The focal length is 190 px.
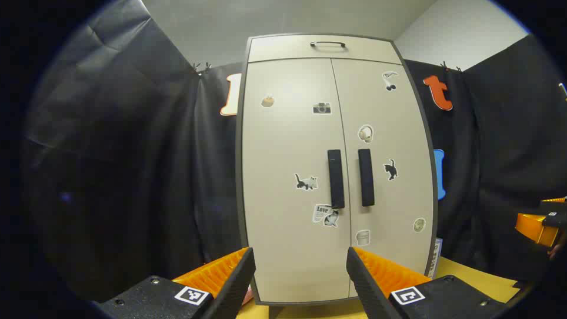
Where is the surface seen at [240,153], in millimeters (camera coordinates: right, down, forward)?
(-101, -15, 436)

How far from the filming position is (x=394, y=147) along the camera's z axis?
1.323ft

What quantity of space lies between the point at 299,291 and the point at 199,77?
1260mm

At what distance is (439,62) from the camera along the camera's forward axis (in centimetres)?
68.9

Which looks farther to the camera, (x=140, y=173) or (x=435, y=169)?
(x=140, y=173)

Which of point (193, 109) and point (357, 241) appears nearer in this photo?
point (357, 241)

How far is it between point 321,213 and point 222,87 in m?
0.915

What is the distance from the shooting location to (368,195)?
0.363m

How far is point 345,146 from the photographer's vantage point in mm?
417

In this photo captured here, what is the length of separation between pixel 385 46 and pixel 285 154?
55.1cm

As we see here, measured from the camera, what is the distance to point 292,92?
456mm

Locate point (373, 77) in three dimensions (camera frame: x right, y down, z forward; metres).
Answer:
(0.249, -0.267, 0.444)

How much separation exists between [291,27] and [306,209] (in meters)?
1.773

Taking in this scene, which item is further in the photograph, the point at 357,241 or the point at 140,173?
the point at 140,173

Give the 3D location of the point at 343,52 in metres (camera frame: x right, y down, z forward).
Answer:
(0.175, -0.376, 0.470)

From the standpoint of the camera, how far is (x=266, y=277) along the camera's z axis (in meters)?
0.385

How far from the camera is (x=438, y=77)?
0.693m

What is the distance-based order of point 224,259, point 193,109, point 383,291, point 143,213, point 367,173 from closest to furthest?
point 383,291 < point 224,259 < point 367,173 < point 143,213 < point 193,109

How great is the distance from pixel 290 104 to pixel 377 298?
0.455 m

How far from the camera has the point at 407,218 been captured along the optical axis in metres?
0.369

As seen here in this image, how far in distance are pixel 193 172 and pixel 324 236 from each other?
75.2cm

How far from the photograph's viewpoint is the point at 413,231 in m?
0.360

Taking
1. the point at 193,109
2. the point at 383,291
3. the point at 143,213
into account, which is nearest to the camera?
the point at 383,291
